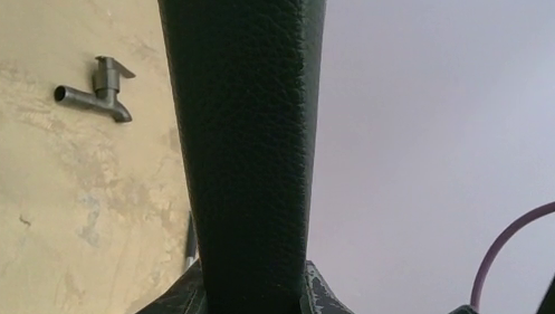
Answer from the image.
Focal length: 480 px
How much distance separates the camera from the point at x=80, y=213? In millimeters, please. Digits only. 514
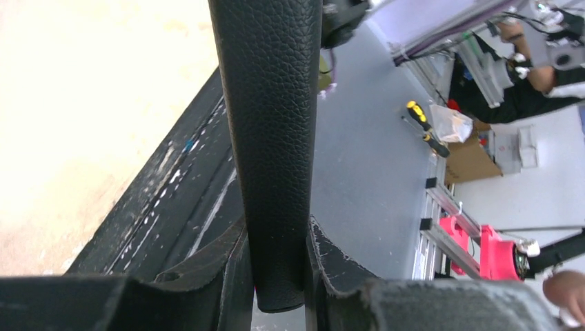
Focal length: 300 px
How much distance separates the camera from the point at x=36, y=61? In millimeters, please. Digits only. 281
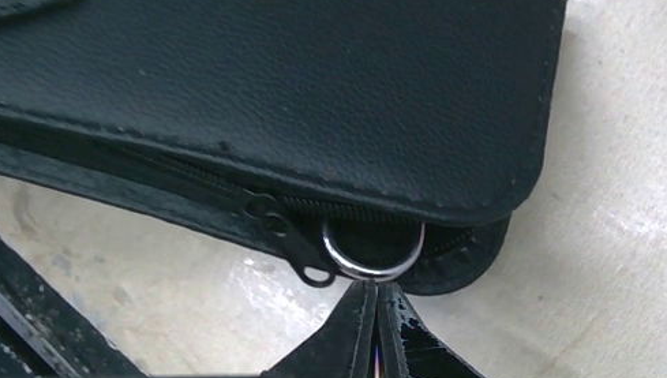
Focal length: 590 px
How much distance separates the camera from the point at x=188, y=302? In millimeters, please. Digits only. 233
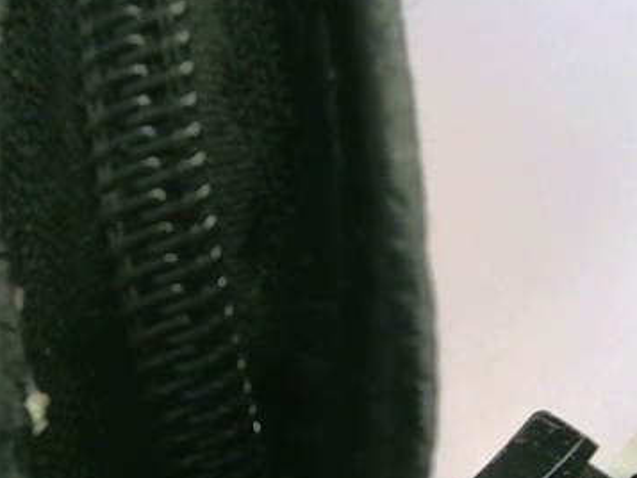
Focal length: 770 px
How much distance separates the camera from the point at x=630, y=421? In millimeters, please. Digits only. 684
